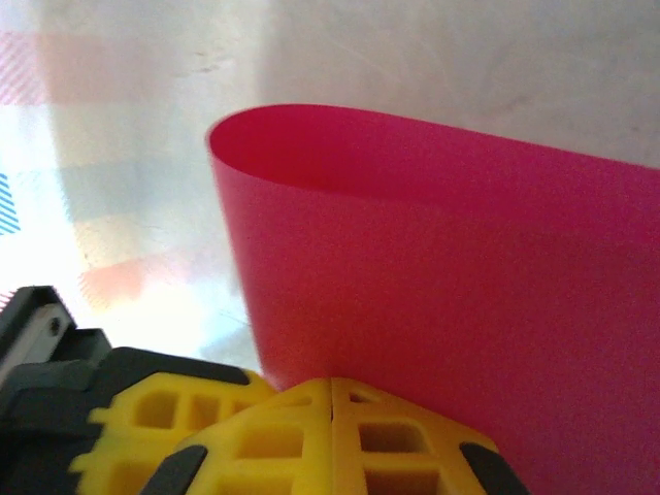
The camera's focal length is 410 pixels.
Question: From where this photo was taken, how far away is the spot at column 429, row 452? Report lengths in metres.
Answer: 0.06 metres or so.

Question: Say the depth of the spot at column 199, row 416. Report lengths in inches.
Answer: It's roughly 4 inches from the lens.

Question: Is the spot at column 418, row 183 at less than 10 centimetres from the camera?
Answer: Yes.

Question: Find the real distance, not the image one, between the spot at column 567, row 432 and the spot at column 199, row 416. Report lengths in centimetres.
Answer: Roughly 8 centimetres.

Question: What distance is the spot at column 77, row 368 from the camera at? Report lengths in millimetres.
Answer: About 101 millimetres.

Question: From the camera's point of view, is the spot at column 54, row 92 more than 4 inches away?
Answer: Yes.

